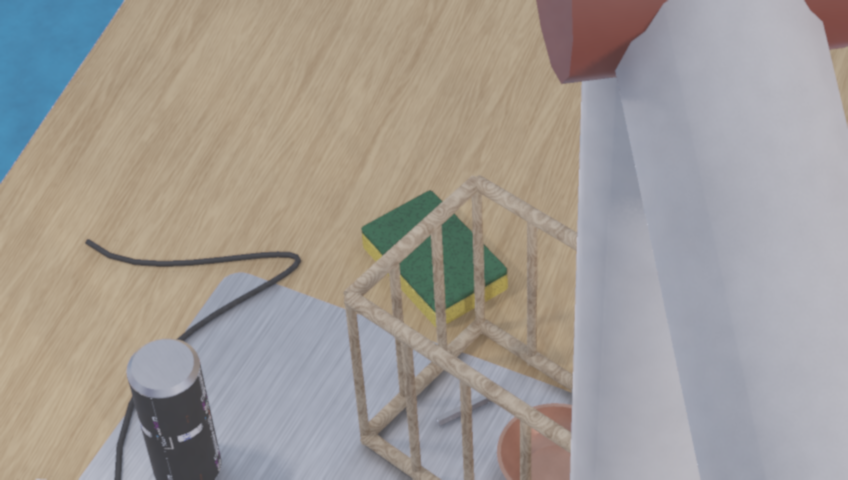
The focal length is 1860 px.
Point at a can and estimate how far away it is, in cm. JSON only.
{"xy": [174, 411], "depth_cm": 133.4}
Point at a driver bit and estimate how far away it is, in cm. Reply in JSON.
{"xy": [456, 411], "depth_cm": 145.1}
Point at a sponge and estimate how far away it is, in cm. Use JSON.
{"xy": [421, 261], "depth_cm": 152.8}
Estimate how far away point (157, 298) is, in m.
1.548
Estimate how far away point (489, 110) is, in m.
1.675
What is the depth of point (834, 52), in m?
1.706
